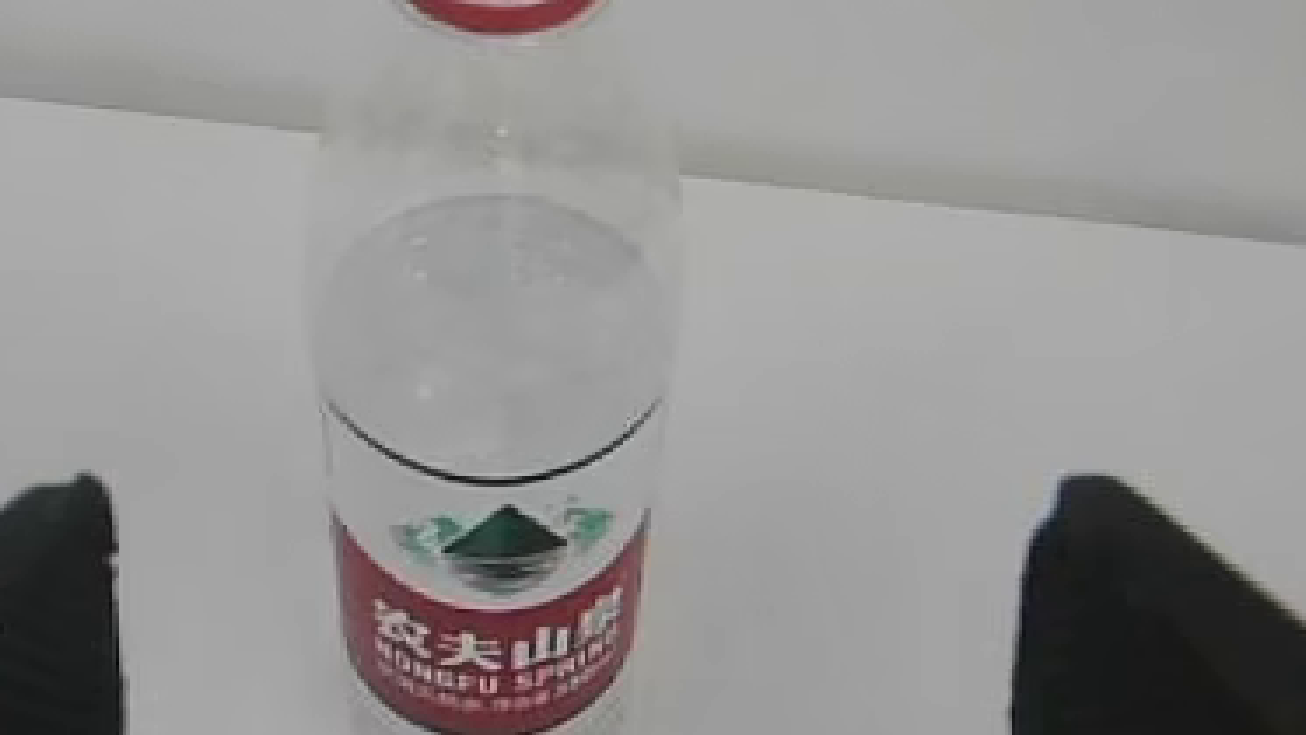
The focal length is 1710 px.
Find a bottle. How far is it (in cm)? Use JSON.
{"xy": [488, 348], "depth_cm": 26.9}
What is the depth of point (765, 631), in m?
0.404
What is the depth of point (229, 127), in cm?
52.8
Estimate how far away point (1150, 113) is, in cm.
50.0
